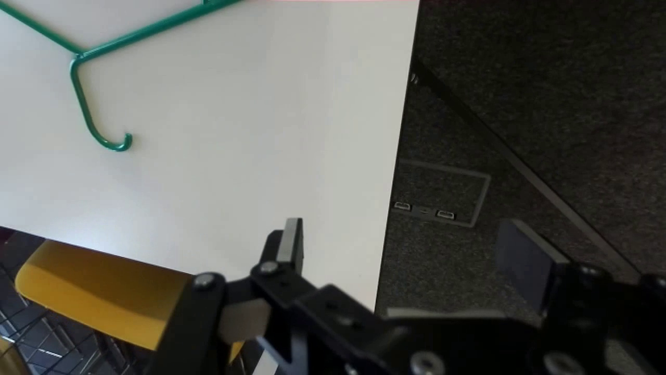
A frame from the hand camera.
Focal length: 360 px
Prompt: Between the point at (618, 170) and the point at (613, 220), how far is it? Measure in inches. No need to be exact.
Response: 7 inches.

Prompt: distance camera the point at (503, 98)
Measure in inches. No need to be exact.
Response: 38 inches.

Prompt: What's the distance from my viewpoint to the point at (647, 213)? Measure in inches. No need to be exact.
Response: 41 inches.

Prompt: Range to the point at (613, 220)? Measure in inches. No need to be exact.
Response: 42 inches.

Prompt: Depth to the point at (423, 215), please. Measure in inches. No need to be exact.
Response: 49 inches.

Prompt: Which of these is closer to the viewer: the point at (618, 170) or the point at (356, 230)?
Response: The point at (356, 230).

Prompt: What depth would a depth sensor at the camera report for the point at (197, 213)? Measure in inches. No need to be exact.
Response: 18 inches.

